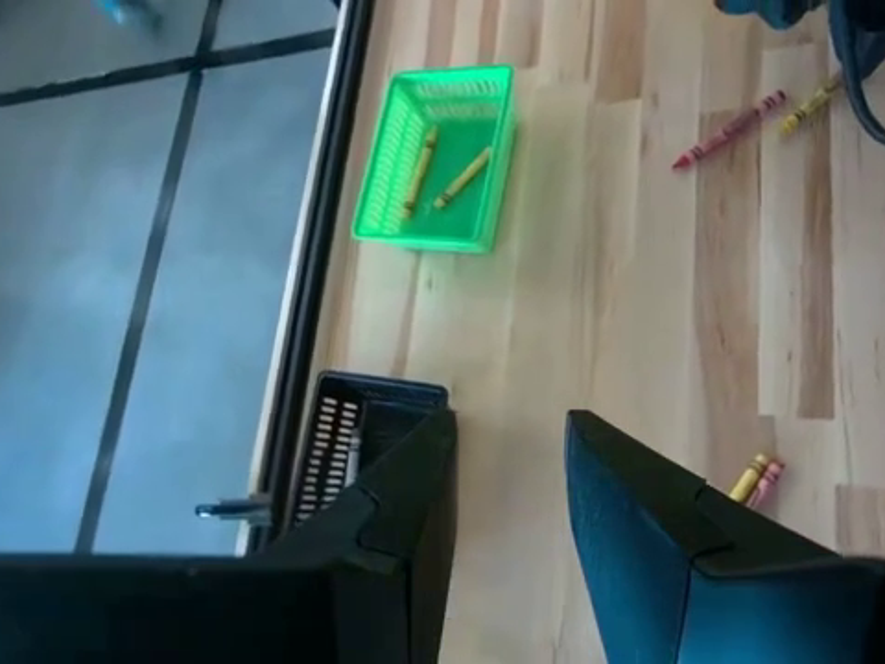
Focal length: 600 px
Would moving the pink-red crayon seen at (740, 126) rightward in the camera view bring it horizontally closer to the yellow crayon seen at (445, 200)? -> no
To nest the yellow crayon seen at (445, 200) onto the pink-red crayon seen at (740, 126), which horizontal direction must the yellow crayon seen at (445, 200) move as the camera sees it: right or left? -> right
